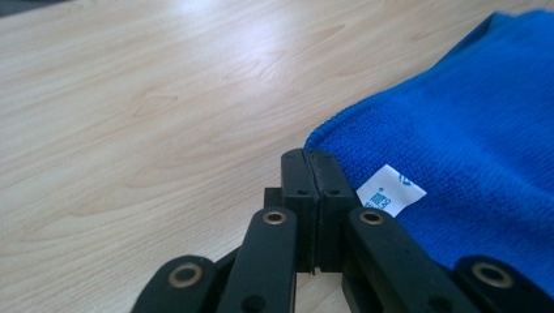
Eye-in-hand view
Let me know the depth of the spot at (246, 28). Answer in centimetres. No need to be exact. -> 26 centimetres, roughly.
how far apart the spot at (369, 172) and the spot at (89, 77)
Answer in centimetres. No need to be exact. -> Roughly 22 centimetres in a straight line.
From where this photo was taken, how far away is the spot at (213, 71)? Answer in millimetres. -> Somewhere near 224 millimetres.
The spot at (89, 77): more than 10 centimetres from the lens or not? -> yes
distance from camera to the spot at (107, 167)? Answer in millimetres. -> The camera is 169 millimetres from the spot at (107, 167).
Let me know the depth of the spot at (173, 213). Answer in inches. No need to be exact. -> 6 inches from the camera.
